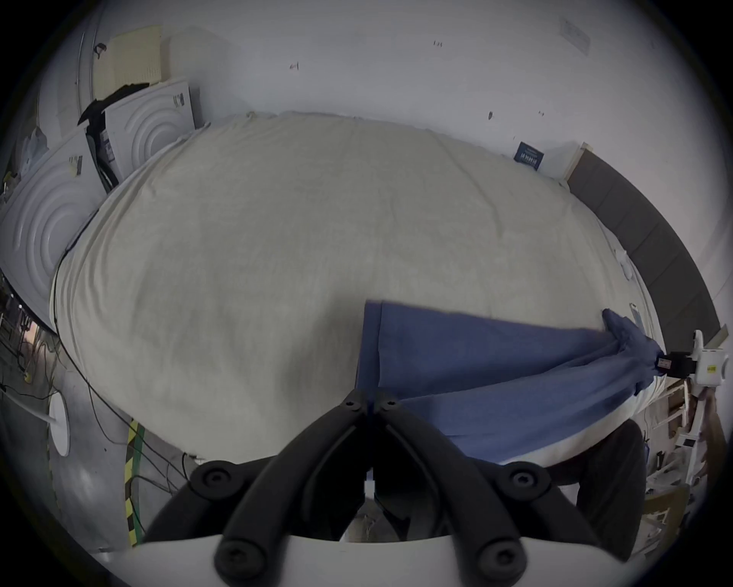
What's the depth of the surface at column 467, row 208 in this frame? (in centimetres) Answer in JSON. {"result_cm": 35.7}
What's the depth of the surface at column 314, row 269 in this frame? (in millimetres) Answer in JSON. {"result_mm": 236}
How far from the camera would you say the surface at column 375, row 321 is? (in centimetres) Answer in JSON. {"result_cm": 20.3}
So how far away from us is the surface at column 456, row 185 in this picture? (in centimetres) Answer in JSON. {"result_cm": 40.7}
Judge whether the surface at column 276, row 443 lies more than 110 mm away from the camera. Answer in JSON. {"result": true}
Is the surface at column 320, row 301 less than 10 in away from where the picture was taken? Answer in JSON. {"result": true}
